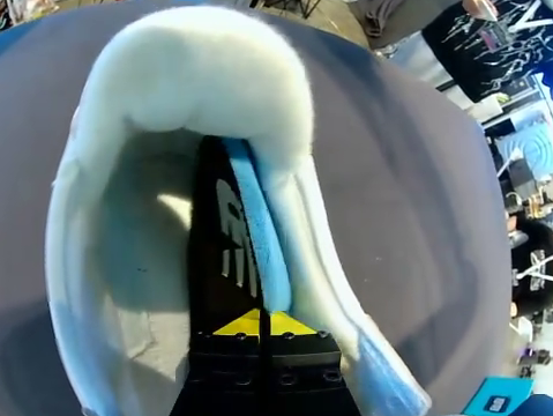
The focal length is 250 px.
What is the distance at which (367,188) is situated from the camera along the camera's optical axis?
20.5 centimetres

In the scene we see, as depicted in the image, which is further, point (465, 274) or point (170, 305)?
point (465, 274)

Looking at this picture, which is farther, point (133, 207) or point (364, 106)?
point (364, 106)

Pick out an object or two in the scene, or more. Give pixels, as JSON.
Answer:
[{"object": "thin black insole", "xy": [223, 237]}]

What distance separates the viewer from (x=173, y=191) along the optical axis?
13.3 cm

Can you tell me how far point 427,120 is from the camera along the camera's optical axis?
307mm

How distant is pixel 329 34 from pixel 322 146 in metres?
0.19

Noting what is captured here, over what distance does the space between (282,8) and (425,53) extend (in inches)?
57.72

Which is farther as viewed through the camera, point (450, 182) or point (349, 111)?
point (450, 182)

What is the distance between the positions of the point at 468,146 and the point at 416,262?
368 millimetres

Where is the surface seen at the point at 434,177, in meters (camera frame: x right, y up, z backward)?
(0.208, 0.041, -0.270)

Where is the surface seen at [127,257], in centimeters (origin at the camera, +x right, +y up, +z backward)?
(-8.2, -2.7, -11.5)

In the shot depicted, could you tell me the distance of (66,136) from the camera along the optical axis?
112 mm

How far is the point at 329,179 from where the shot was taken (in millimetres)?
188

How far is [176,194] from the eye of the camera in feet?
0.44

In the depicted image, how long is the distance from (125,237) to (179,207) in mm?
37

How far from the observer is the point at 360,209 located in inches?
7.70

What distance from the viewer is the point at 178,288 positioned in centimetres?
12.4
